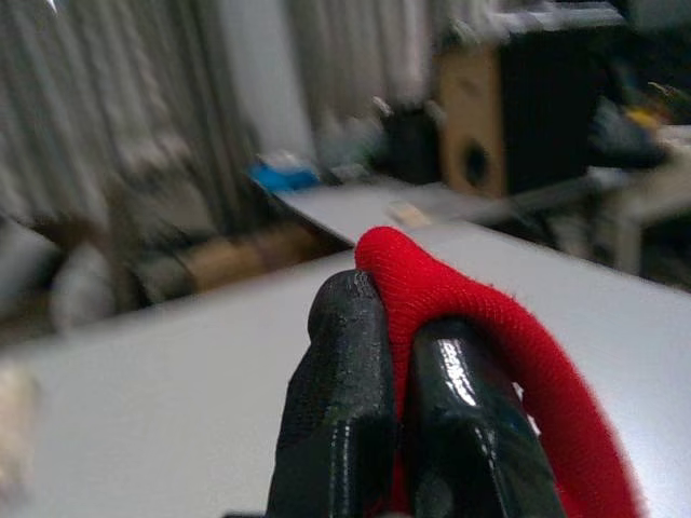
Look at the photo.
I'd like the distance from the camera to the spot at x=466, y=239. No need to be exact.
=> 79 cm.
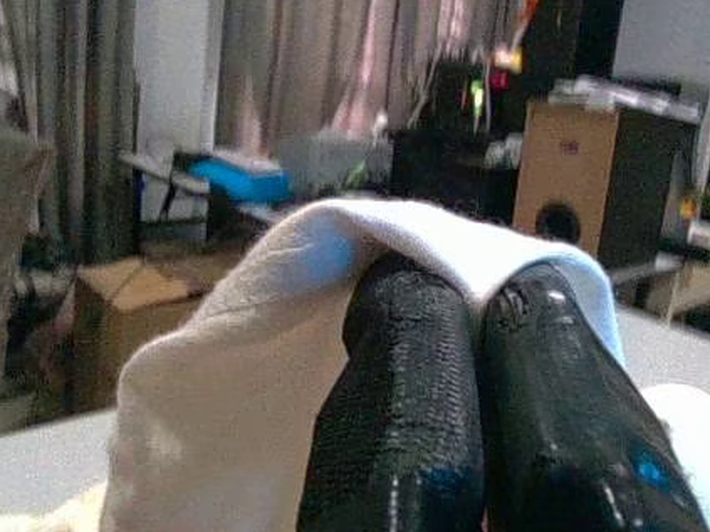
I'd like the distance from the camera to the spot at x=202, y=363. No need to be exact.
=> 12 cm.
